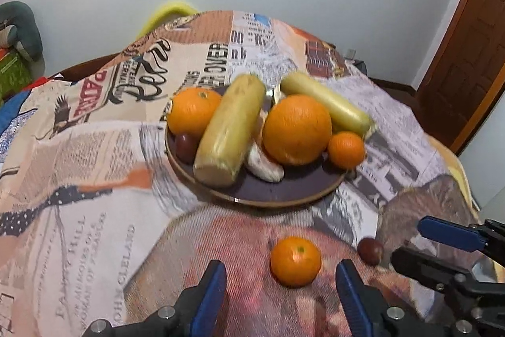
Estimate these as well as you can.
A hand reaching in from which edge of the photo is more likely to knock the printed newspaper-pattern cloth at (82,185), right or left?
left
Which image half, left or right, should the arm drop a lid in so it is on the other side from the part of the printed newspaper-pattern cloth at (82,185)?
right
